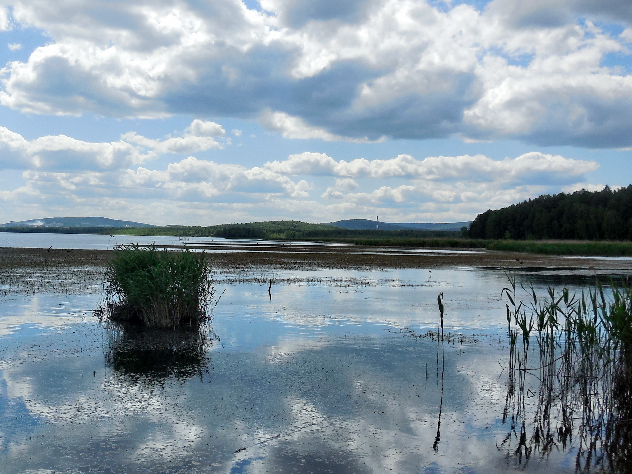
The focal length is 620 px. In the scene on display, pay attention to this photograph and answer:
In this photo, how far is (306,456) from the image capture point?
5.82 m

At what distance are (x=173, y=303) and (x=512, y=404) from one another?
25.2ft

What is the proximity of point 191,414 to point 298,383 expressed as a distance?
1.95 metres

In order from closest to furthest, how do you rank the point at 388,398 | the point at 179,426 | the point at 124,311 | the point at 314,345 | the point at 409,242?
the point at 179,426, the point at 388,398, the point at 314,345, the point at 124,311, the point at 409,242

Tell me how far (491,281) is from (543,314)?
61.5ft

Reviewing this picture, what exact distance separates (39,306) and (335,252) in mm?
37922

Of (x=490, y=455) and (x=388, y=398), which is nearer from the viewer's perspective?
(x=490, y=455)

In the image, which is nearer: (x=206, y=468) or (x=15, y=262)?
(x=206, y=468)

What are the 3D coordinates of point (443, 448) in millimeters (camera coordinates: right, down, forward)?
(1282, 2146, 6290)

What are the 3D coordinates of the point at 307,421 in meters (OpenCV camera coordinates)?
(-0.10, 2.10, 6.95)

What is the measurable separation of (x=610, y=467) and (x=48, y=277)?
21996 millimetres

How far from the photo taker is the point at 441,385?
8824mm

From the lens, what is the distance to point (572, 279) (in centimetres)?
2612

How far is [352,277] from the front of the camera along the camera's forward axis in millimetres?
27236

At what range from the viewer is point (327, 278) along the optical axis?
2626cm

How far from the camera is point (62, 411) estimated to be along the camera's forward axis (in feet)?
22.9

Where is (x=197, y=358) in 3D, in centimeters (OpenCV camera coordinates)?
(-197, 204, 1017)

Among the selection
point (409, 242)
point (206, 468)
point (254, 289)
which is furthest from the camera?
point (409, 242)

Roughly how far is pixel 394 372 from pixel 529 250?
59.0 metres

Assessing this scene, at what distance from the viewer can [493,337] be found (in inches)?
508

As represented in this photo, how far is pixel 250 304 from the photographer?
17.0 metres

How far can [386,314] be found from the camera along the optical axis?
15580 millimetres

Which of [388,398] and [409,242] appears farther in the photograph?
[409,242]
